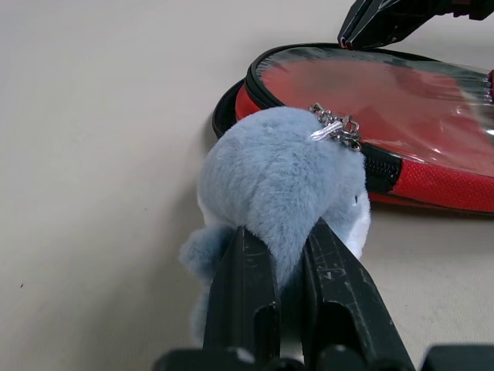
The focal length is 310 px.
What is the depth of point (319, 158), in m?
0.083
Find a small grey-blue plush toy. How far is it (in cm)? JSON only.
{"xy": [270, 179], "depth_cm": 7.7}
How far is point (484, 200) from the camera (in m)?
0.141
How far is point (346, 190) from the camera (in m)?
0.091
